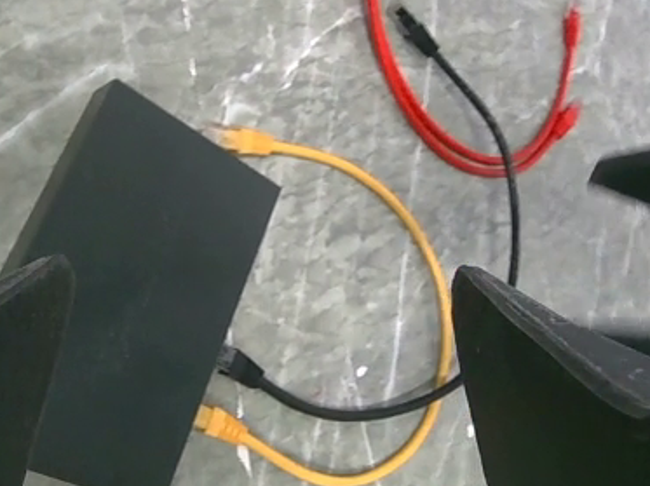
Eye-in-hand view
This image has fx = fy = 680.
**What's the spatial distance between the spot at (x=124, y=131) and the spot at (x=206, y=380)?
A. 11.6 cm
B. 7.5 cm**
A.

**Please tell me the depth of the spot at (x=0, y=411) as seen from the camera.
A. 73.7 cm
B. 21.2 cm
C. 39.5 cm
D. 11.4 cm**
D.

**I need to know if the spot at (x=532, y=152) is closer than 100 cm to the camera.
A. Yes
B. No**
A.

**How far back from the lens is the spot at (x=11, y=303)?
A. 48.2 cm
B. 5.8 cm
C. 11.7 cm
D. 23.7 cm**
C.

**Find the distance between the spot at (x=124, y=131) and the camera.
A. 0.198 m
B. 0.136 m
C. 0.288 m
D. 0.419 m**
C.

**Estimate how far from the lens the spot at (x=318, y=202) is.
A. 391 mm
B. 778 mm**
A.

